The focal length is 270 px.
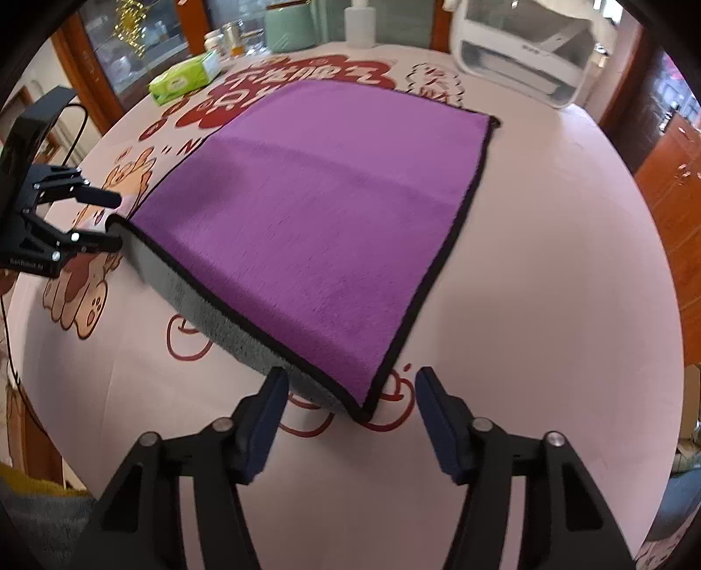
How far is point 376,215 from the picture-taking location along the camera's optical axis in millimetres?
187

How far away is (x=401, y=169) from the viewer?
0.20 metres

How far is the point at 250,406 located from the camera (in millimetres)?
84

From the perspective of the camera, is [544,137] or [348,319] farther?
[544,137]

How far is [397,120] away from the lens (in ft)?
0.77

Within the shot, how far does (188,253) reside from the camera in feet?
0.59

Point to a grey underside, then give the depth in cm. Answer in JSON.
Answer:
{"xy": [188, 298], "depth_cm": 14.9}

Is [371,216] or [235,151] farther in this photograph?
[235,151]

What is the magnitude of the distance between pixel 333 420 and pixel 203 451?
0.297 ft

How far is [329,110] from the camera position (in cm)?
24.6

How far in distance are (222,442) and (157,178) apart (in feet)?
1.03

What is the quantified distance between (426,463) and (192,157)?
0.35 metres

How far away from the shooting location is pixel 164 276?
15.7 cm

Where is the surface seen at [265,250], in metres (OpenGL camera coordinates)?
(-0.060, 0.036, -0.178)

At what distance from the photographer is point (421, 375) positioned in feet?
0.35

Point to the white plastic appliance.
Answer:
(526,57)

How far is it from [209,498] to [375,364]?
115mm

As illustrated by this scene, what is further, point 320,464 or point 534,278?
point 534,278

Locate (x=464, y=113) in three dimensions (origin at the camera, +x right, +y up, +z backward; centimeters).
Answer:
(13.8, 22.9, -24.5)
